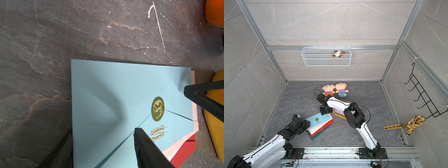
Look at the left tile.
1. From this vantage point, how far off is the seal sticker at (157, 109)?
About 158 millimeters.
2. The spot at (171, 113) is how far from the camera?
The depth is 176 millimeters.
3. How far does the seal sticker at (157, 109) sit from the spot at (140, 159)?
I get 83 millimeters.
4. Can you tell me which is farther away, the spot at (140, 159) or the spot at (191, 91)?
The spot at (191, 91).
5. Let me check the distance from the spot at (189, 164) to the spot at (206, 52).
~223 millimeters
